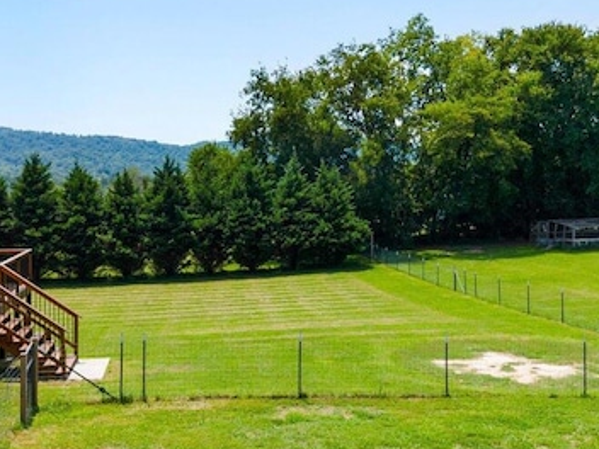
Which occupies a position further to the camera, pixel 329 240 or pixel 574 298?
pixel 329 240

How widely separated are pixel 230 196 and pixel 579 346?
1949 cm

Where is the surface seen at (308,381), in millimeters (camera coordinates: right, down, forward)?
(180, 2963, 13502)

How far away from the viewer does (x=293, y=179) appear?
111 ft

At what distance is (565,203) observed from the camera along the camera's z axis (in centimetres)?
4271

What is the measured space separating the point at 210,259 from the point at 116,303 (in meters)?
8.81

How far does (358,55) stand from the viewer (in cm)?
4152

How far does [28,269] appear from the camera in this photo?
19363 mm

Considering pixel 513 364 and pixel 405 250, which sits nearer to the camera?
pixel 513 364

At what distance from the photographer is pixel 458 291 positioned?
2552 cm

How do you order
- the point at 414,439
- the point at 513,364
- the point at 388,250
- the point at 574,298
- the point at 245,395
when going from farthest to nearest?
the point at 388,250
the point at 574,298
the point at 513,364
the point at 245,395
the point at 414,439

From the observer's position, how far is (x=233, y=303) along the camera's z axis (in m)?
24.2

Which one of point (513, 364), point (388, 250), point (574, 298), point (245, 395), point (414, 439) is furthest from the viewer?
point (388, 250)

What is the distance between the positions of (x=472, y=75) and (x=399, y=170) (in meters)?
7.73

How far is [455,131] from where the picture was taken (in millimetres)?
39078

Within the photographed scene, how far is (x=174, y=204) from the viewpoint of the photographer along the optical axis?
31779mm

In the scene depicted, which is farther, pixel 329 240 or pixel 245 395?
pixel 329 240

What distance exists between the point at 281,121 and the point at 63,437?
30666 mm

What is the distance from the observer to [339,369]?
1446 cm

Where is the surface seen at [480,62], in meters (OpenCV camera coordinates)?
(10.95, -9.83, 42.11)

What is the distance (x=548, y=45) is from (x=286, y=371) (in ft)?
116

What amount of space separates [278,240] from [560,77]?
2233cm

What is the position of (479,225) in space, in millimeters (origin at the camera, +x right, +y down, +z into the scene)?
(11251, 34, 44120)
